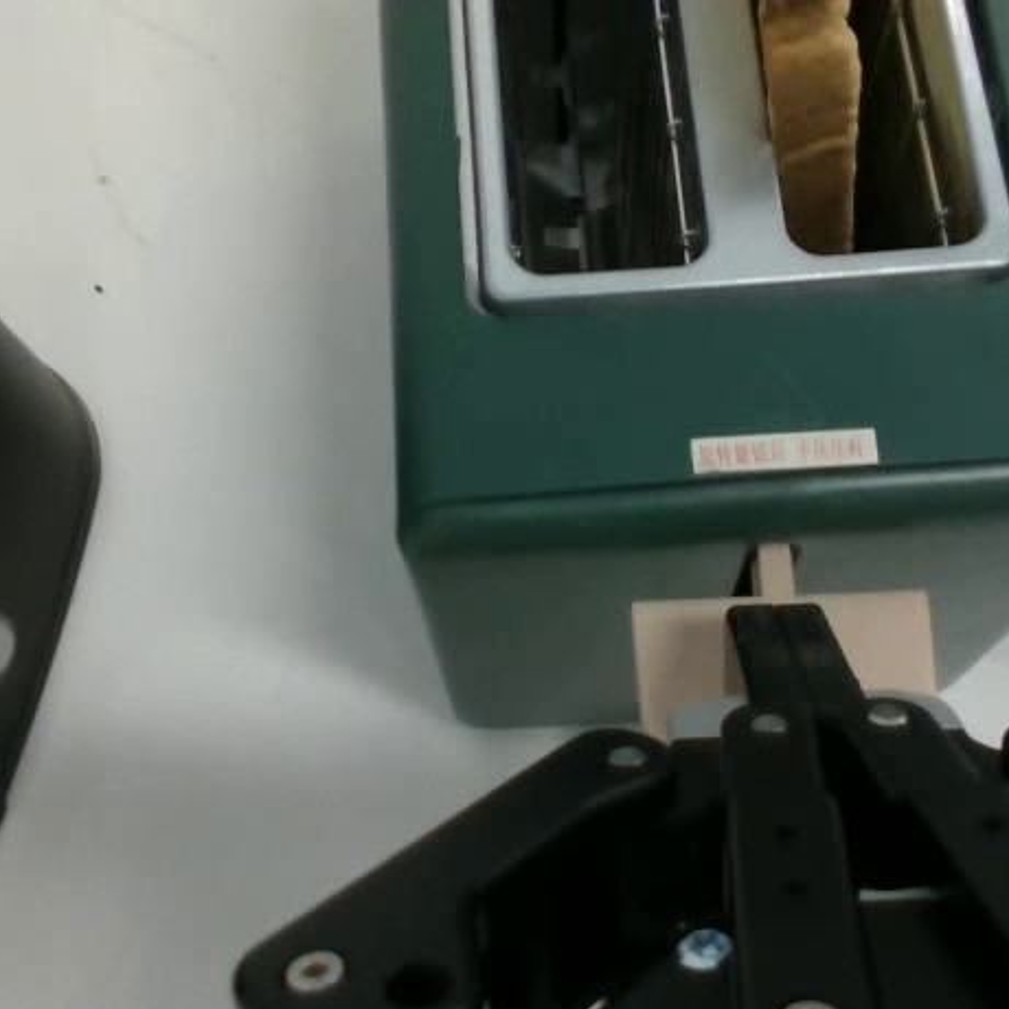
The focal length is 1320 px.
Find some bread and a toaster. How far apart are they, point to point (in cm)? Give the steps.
Bread: pixel (808, 112), depth ≈ 23.2 cm
Toaster: pixel (738, 439), depth ≈ 21.5 cm
Difference across the image ≈ 6.0 cm
Depth difference = 23.2 − 21.5 = 1.7 cm
Straight-line distance = √(difference across the image² + depth difference²) = √(6.0² + 1.7²) = 6.2 cm
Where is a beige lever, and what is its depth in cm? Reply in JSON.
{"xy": [869, 650], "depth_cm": 22.4}
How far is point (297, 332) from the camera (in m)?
0.403
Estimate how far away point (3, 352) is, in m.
0.331
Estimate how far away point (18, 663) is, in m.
0.341
